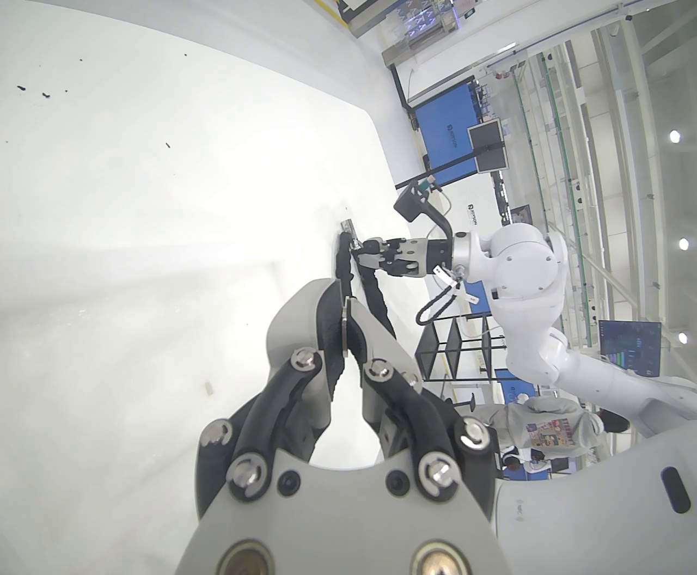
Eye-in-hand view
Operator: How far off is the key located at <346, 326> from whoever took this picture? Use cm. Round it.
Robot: about 12 centimeters
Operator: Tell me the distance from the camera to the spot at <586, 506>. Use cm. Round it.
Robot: about 38 centimeters
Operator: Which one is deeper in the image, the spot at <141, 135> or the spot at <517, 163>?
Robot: the spot at <517, 163>
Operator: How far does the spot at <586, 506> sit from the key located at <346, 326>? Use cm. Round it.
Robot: about 57 centimeters
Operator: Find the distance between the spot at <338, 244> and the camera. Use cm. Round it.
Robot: about 44 centimeters
